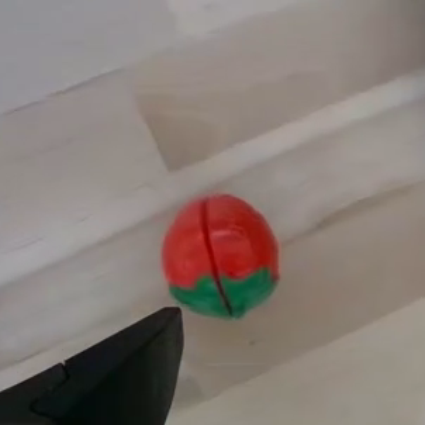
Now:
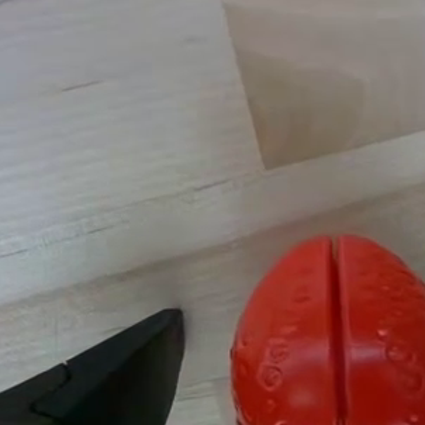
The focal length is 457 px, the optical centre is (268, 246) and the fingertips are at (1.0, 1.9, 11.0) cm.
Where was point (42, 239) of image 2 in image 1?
[50, 231]
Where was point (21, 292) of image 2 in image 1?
[42, 263]
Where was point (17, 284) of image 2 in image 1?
[40, 259]
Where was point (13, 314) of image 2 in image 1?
[38, 277]
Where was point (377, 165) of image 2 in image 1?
[227, 161]
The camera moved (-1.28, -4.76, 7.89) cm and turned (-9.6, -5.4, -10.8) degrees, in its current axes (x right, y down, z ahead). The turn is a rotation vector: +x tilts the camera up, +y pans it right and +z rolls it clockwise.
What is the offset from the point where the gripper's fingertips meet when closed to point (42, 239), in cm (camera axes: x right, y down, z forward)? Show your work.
Same point in image 1: (50, 231)
Lens distortion: small
Corrected for the turn = (50, 231) rotated by (9.6, 5.4, 10.8) degrees = (109, 119)
Disparity in y = 119 − 239 = -120 px
Pixels from centre = 119 − 246 = -127 px
Depth = (focal length × move down − pixels from centre × move ahead) ÷ disparity = (457 × (-4.76) − (-127) × 7.89) ÷ (-120) = (-2175.32 − (-1002.03)) ÷ (-120) = -1173.29 ÷ (-120) = 9.8 cm
Right of the camera = (x − centre x) × depth ÷ focal length = (42 − 268) × 9.8 ÷ 457 = -4.8 cm
Down from the camera = (y − centre y) × depth ÷ focal length = (239 − 246) × 9.8 ÷ 457 = -0.2 cm
Offset = (right, down, depth) − fingertips = (-4.8, -0.2, 9.8) − (1.0, 1.9, 11.0) = (-5.8, -2.1, -1.2) cm
If I closed now, would that point be between the fingertips? no
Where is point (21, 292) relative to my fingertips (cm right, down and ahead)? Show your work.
Same point in image 1: (42, 263)
Lens distortion: small
Corrected for the turn = (42, 263) rotated by (9.6, 5.4, 10.8) degrees = (98, 150)
Disparity in y = 150 − 292 = -142 px
Pixels from centre = 150 − 246 = -96 px
Depth = (focal length × move down − pixels from centre × move ahead) ÷ disparity = (457 × (-4.76) − (-96) × 7.89) ÷ (-142) = (-2175.32 − (-757.44)) ÷ (-142) = -1417.88 ÷ (-142) = 10.0 cm
Right of the camera = (x − centre x) × depth ÷ focal length = (21 − 268) × 10.0 ÷ 457 = -5.4 cm
Down from the camera = (y − centre y) × depth ÷ focal length = (292 − 246) × 10.0 ÷ 457 = 1.0 cm
Offset = (right, down, depth) − fingertips = (-5.4, 1.0, 10.0) − (1.0, 1.9, 11.0) = (-6.4, -0.9, -1.0) cm
If I closed now, would that point be between the fingertips? no
